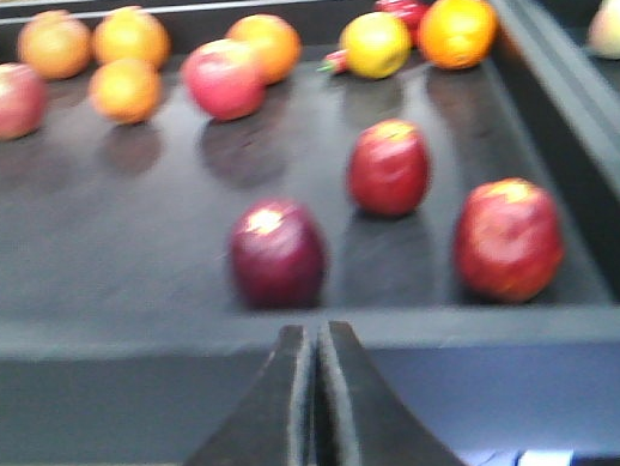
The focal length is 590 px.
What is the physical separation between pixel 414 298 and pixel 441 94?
385 millimetres

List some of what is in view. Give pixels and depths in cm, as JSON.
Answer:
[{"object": "oranges", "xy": [129, 38], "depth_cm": 85.7}, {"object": "bright apple", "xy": [509, 241], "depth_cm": 39.9}, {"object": "dark apple", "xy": [277, 255], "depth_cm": 40.7}]

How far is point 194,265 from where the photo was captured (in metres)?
0.51

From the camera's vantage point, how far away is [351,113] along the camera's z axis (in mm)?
730

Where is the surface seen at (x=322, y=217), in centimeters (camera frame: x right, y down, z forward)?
(1.1, -1.5, 55.1)

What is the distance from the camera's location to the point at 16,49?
978 mm

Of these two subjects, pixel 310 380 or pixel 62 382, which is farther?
pixel 62 382

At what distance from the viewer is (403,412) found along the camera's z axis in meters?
0.09

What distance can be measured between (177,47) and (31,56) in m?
0.22

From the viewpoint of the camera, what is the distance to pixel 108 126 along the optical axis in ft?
2.53

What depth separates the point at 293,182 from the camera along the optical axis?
0.61m

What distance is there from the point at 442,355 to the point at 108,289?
0.969ft

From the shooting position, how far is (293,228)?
415mm

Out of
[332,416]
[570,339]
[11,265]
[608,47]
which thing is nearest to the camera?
[332,416]

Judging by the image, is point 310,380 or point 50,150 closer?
point 310,380

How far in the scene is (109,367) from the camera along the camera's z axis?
0.36m

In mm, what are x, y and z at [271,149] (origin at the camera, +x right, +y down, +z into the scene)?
(-45, -96, 675)

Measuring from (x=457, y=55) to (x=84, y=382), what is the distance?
1.987 feet
